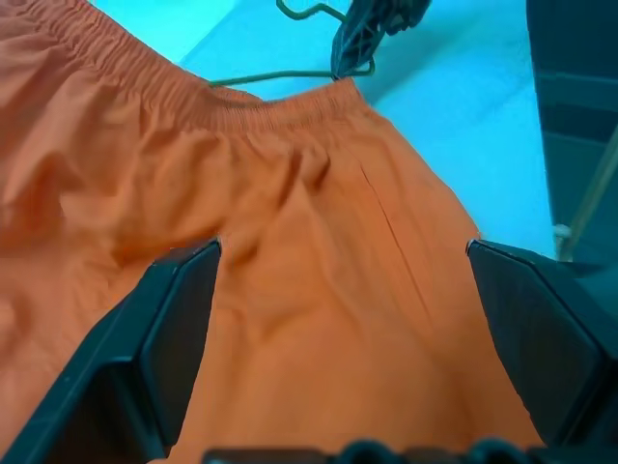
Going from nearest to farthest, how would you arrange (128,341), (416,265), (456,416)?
(128,341) < (456,416) < (416,265)

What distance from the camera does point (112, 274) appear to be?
21.6cm

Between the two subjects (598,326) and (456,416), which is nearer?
(598,326)

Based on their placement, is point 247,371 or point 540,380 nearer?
point 540,380

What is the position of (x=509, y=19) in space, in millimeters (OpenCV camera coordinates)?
(196, -207, 367)

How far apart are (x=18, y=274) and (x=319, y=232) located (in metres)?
0.169

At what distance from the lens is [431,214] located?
208mm

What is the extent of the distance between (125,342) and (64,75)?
219mm

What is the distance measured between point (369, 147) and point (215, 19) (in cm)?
41.7

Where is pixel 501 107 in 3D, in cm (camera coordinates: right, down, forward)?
(14.7, -9.5, 28.7)

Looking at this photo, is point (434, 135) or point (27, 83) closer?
point (27, 83)

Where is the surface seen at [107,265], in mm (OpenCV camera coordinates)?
(-114, 18, 217)

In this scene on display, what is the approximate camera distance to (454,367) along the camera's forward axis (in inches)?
6.22

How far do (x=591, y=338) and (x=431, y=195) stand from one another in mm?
160

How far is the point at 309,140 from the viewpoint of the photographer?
0.855ft

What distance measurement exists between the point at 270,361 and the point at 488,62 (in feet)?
1.022

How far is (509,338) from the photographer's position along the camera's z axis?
0.086 metres

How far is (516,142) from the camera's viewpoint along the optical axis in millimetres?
260

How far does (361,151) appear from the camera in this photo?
0.247 m

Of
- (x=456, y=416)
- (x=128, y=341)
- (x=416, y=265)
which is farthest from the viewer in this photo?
(x=416, y=265)

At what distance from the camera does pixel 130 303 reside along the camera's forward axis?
70mm

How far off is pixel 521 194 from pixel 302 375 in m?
0.168

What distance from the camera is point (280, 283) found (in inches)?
7.92
